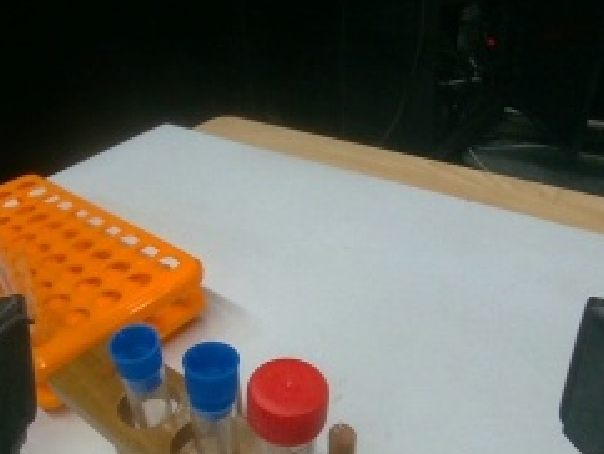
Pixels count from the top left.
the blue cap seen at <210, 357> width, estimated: 15 millimeters.
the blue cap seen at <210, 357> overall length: 21 millimeters.
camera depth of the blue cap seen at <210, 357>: 158 millimeters.
